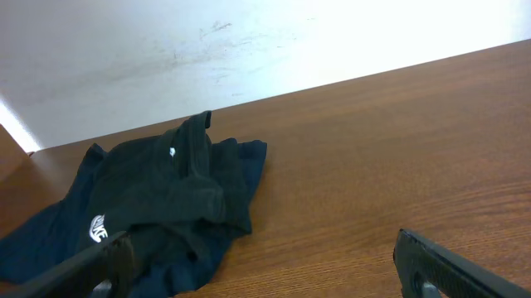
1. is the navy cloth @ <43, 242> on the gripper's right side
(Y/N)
N.
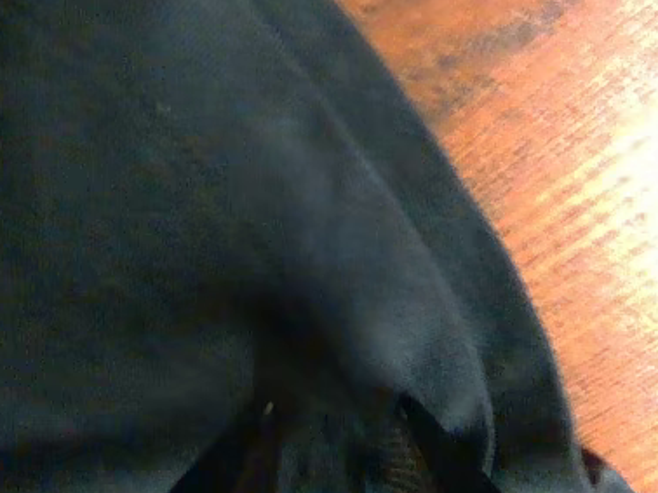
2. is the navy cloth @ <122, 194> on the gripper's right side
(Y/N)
N.
